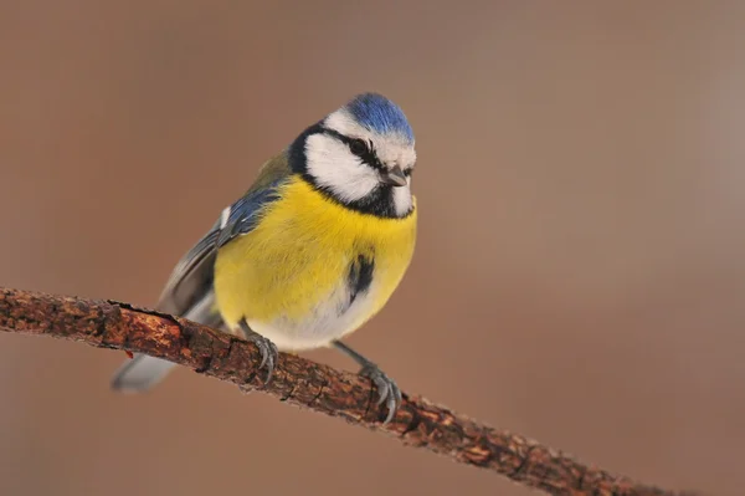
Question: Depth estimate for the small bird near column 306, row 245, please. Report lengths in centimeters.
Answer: 31.4 centimeters

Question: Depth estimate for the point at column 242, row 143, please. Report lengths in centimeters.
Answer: 41.4 centimeters

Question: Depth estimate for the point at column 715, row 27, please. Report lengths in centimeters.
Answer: 44.4 centimeters

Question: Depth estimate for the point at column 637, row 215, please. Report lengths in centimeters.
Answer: 43.8 centimeters

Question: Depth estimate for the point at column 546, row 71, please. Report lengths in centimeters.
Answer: 44.0 centimeters

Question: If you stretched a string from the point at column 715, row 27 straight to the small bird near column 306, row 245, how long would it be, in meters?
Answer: 0.204 meters

